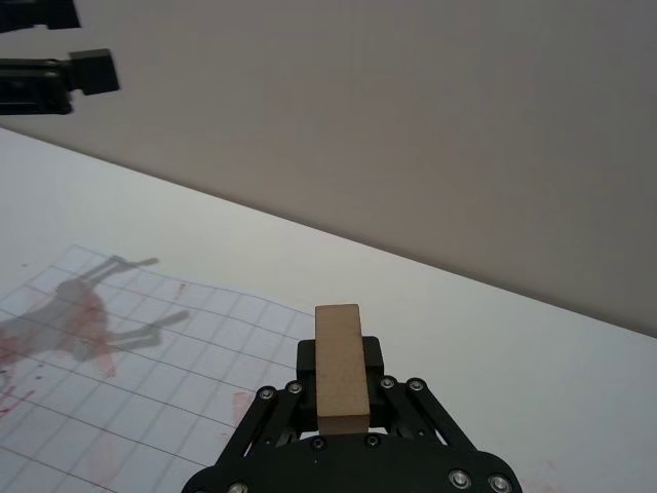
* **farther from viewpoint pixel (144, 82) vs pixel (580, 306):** pixel (144, 82)
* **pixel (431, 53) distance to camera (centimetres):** 31.2
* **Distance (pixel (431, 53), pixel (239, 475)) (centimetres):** 31.3
